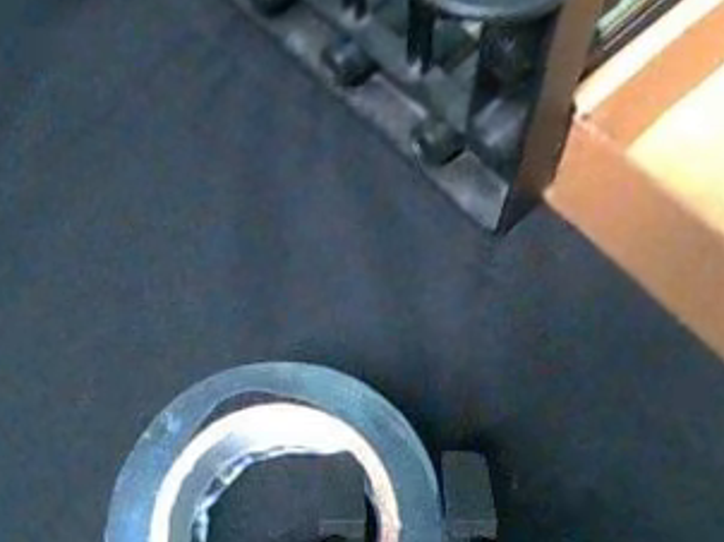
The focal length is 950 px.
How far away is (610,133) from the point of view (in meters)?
0.21

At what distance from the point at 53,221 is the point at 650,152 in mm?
146

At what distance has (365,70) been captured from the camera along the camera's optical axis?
0.766ft

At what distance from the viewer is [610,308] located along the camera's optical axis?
0.21 m

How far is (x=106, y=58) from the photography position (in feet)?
0.82

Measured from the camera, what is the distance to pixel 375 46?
0.22m

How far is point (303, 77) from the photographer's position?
9.63 inches

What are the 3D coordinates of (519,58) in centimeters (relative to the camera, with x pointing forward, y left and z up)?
(16.6, -2.8, 3.8)

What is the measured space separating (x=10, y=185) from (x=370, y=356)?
99 mm

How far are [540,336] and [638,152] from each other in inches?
2.20

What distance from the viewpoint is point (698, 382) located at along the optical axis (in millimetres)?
206

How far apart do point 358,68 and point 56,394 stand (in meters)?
0.10

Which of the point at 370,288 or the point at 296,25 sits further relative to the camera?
the point at 296,25

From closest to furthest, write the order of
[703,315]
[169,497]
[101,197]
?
[169,497] < [703,315] < [101,197]

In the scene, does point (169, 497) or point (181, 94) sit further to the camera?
point (181, 94)

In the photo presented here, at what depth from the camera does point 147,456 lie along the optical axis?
7.19 inches

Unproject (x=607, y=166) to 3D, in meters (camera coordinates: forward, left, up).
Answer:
(0.196, -0.051, 0.022)

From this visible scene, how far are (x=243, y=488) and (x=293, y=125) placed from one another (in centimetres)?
9.1

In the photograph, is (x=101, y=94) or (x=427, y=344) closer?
(x=427, y=344)

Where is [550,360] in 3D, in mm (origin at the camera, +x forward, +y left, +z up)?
(209, -41, -19)

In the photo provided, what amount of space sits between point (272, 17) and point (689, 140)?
11.2 cm

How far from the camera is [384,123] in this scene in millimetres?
232

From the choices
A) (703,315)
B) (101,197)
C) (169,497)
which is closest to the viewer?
(169,497)
